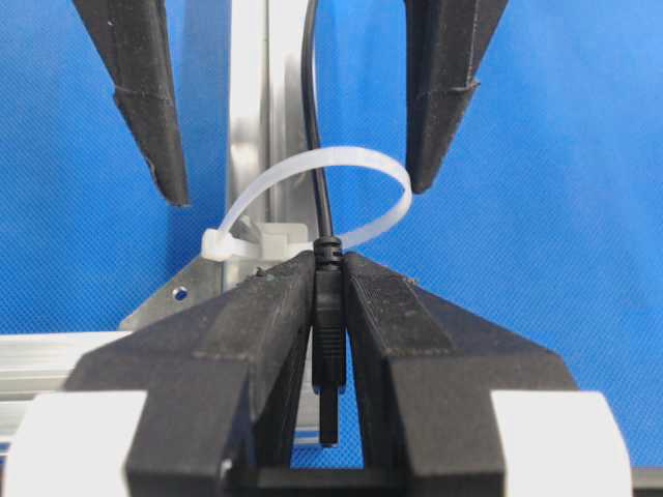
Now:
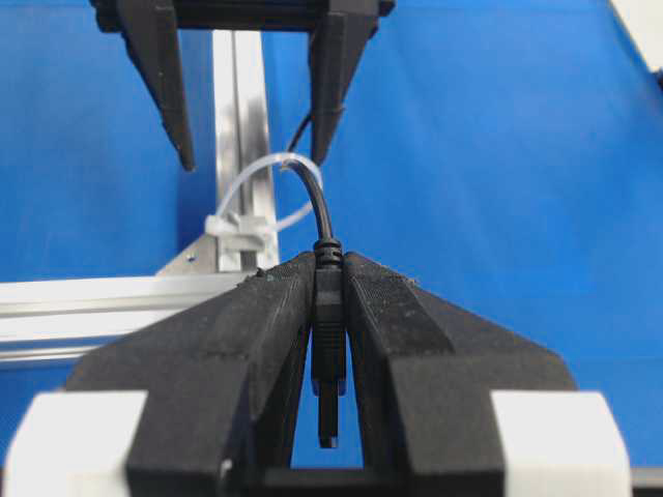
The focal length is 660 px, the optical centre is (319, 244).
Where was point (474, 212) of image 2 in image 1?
[641, 203]
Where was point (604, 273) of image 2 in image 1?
out of view
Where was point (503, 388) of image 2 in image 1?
on the gripper
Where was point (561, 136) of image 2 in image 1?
out of view
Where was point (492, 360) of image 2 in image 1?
on the gripper
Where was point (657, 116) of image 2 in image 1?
out of view
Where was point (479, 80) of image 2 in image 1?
out of view
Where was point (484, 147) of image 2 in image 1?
[653, 91]
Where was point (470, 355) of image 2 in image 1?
on the gripper
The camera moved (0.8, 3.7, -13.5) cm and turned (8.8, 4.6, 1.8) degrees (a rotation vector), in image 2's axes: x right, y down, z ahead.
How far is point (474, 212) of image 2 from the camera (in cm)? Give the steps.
Same point in image 1: (641, 203)
Lens distortion: small
With the camera's turn undone = (641, 203) rotated by (-8.8, -4.6, -1.8) degrees = (578, 295)
Disparity in x = 578 - 474 = 104 px
Pixels from centre = 578 - 319 = 259 px
Depth = (focal length × move right - pixels from centre × move ahead) / disparity = (660 × 0.8 - 259 × (-13.5)) / 104 = (528 - (-3496.5)) / 104 = 4024.5 / 104 = 38.7 cm
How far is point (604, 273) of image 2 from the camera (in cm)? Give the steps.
Same point in image 1: out of view, so can't triangulate
Depth ≈ 36.6 cm
